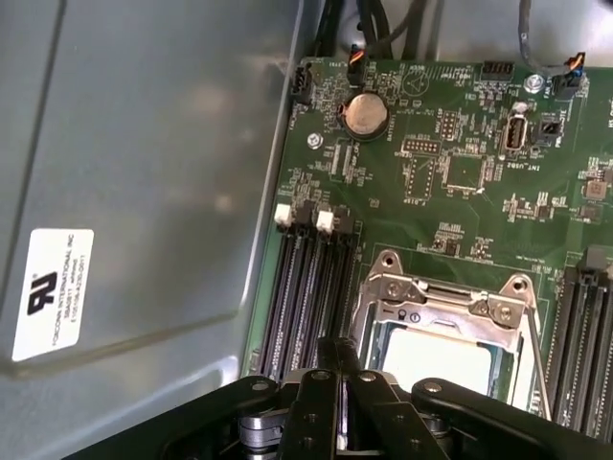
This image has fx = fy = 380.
How far is the spot at (376,108) from where the picture was taken?
Answer: 17.5 cm
I'd like to know the distance between the coin battery near (364,115) and the spot at (461,167).
Answer: 5.0 cm
In this picture, how far from the camera is the coin battery near (364,115)?
Answer: 17.7 cm
Is distance camera to the spot at (278,128) smaller than 9 cm? (yes/no)
Answer: no
farther from camera: the cpu near (442,359) than the spot at (392,31)? (yes/no)
Answer: no
the depth at the spot at (274,287)?
Answer: 18.7 cm
Give the depth of the spot at (94,346) relative to the camera.
Answer: 10.3 cm
Who is nearer to the camera, the spot at (461,167) or the spot at (14,103)?
Answer: the spot at (14,103)
